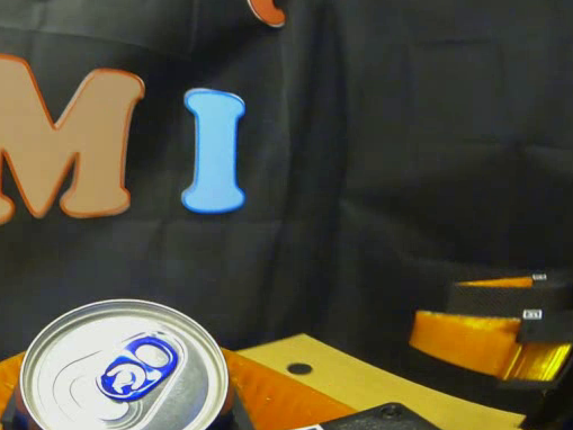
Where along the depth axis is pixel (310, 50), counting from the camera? 0.765 metres.
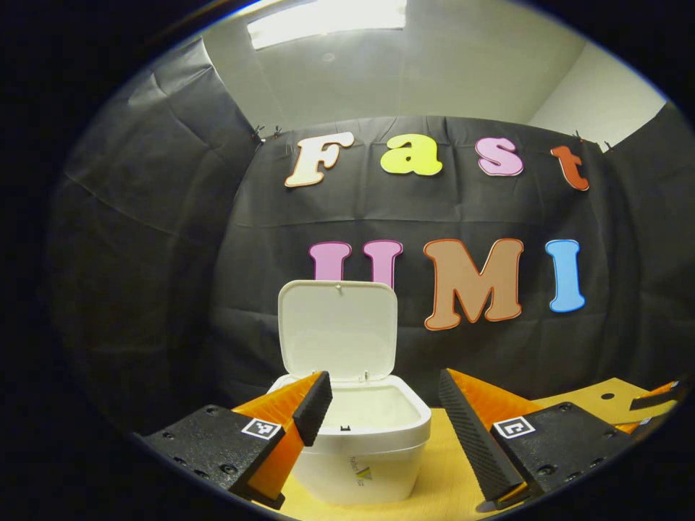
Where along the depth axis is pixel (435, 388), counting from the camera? 0.598 metres.
